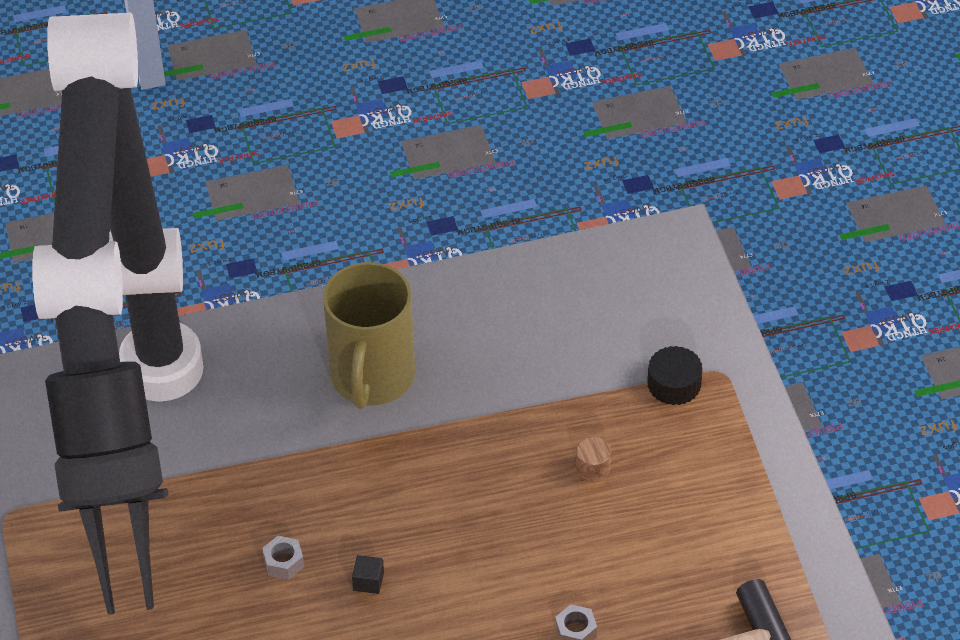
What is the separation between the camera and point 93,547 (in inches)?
81.44

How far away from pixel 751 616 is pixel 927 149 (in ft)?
5.745

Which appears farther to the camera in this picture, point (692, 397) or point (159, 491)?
point (692, 397)

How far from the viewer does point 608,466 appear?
2.379 meters

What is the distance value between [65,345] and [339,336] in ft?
1.279

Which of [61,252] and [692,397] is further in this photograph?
[692,397]

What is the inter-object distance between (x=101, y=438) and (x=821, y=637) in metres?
0.659

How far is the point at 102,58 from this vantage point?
6.595 ft

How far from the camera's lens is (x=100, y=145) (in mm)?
2027

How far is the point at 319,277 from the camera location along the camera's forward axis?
3748mm

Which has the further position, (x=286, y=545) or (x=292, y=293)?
(x=292, y=293)

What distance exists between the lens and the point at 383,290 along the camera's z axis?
2435 millimetres

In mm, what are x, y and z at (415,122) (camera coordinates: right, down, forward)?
(-96, -294, 3939)

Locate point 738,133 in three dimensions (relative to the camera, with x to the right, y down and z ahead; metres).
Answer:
(0.382, -0.276, 3.916)

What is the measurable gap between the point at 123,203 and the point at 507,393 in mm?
436

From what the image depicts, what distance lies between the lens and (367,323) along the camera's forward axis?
2.474 metres

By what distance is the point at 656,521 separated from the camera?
7.730ft
